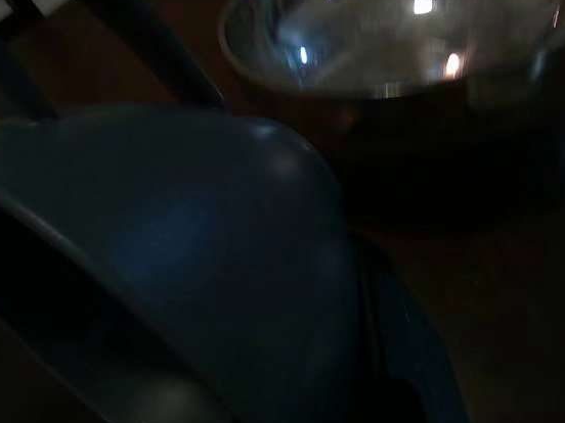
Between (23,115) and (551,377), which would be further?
(551,377)

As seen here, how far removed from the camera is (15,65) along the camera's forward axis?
2.48 inches

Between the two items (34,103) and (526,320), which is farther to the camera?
(526,320)

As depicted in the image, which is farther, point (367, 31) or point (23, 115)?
point (367, 31)

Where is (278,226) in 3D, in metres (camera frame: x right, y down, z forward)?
(-0.001, 0.002, 0.063)

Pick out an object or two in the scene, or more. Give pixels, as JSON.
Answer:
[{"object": "steel bowl", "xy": [404, 25]}]

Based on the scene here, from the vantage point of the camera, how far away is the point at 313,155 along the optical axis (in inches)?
3.39

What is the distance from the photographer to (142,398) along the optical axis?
0.394 ft

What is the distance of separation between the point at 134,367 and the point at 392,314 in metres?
0.09

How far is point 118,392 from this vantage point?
119mm

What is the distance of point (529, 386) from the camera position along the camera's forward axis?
12.4 centimetres

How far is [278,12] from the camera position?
21.6 centimetres

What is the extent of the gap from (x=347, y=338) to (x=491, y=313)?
9.7cm

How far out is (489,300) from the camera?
0.465ft

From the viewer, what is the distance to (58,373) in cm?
11.1

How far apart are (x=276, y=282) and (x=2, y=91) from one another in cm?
5.1

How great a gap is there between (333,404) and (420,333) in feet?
0.06

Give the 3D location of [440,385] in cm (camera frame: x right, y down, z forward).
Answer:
(2.4, 2.6, 6.3)
